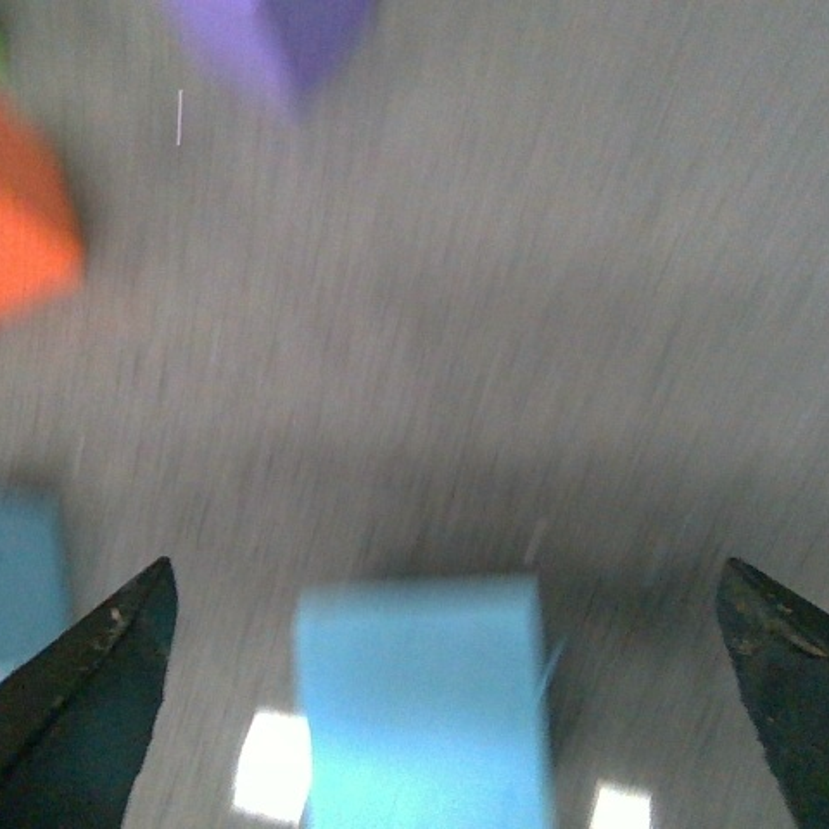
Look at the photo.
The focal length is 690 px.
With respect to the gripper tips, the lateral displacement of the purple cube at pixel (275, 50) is 1.7 inches to the left.
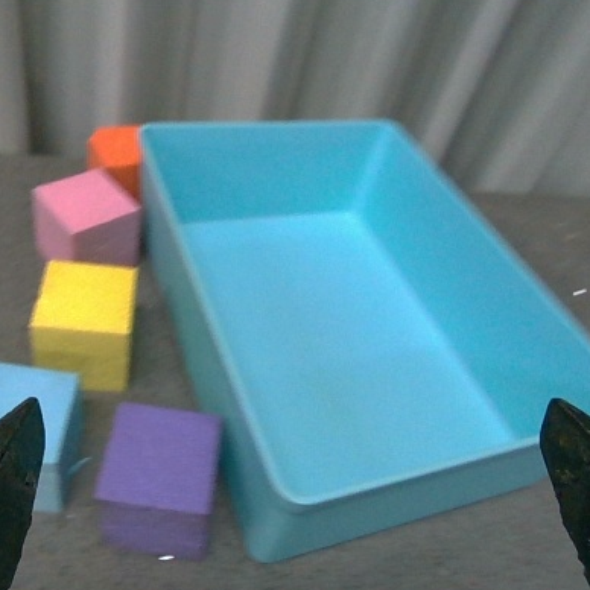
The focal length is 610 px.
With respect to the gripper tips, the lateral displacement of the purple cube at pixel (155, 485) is 1.8 inches to the left.
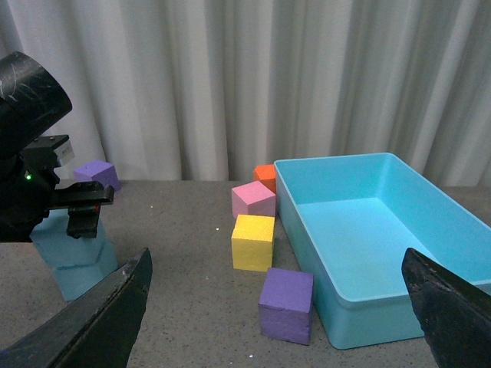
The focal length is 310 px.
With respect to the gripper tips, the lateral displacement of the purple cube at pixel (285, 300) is 1.4 inches to the right.
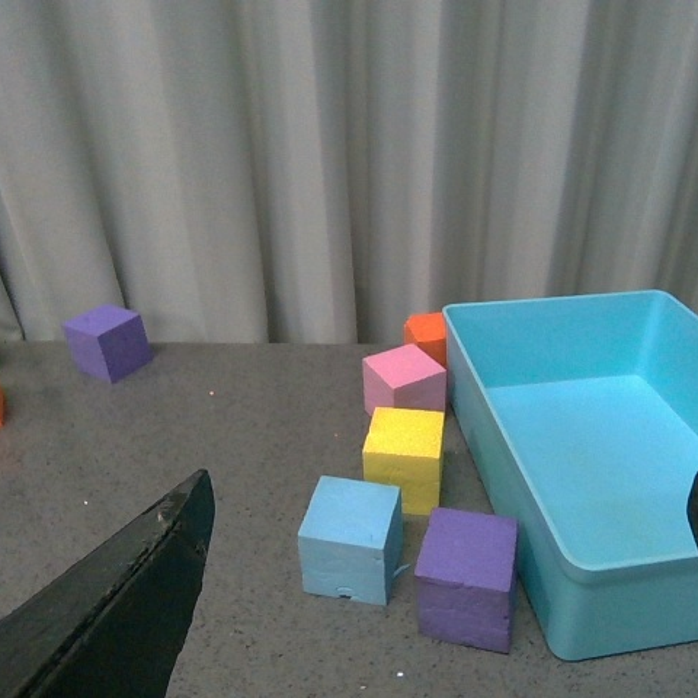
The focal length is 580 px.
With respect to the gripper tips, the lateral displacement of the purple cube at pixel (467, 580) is 1.4 inches to the right.
